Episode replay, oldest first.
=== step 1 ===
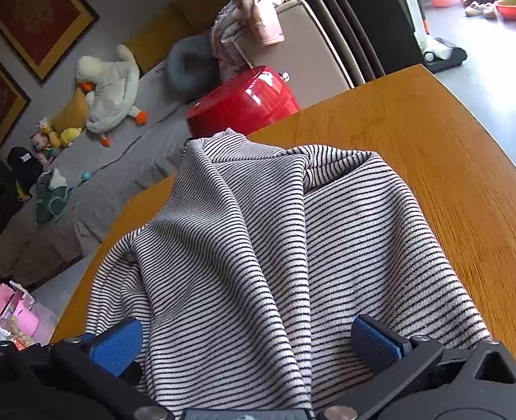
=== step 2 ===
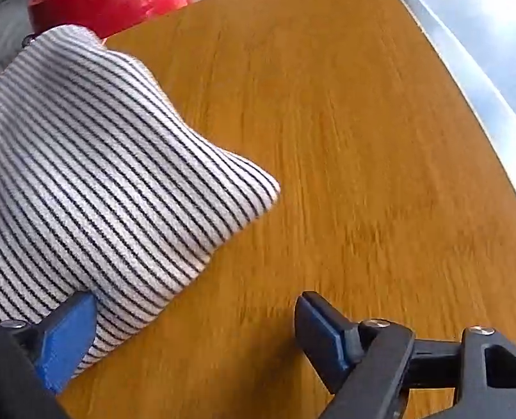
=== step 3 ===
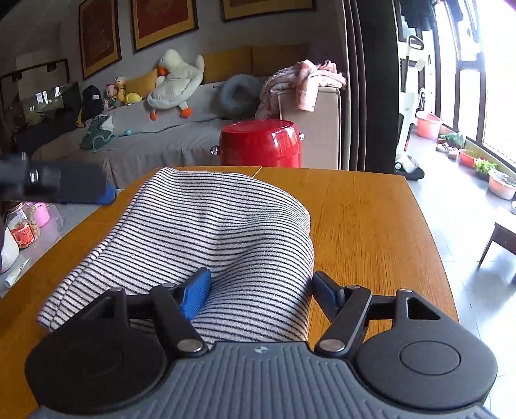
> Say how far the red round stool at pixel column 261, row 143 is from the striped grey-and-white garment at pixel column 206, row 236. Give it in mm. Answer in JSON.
{"estimate_mm": 545}
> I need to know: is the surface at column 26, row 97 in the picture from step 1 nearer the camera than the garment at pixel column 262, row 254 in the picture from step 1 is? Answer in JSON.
{"estimate": false}
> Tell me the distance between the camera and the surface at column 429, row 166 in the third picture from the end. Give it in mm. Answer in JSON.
{"estimate_mm": 215}
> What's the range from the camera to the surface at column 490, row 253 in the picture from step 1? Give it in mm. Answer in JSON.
{"estimate_mm": 139}
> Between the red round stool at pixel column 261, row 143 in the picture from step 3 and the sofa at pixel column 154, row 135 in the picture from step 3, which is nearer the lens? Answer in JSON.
{"estimate": "red round stool"}
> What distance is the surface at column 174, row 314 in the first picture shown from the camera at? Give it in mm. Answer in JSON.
{"estimate_mm": 195}
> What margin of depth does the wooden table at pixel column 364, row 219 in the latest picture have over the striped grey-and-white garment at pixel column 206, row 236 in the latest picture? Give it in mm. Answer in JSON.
{"estimate_mm": 126}
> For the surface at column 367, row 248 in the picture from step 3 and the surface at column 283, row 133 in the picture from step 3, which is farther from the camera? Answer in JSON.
{"estimate": "surface at column 283, row 133 in the picture from step 3"}
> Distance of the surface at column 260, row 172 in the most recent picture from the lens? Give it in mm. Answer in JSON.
{"estimate_mm": 439}
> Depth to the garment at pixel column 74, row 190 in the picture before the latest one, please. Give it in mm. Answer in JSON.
{"estimate_mm": 168}
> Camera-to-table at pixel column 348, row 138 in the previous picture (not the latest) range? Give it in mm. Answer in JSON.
{"estimate_mm": 226}
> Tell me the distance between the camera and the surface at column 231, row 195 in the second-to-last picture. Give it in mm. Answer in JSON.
{"estimate_mm": 174}
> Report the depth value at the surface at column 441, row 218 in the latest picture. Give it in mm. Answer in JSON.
{"estimate_mm": 1151}
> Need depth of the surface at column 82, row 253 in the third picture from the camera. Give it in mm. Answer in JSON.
{"estimate_mm": 272}
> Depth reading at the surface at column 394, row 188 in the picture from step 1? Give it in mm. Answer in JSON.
{"estimate_mm": 183}
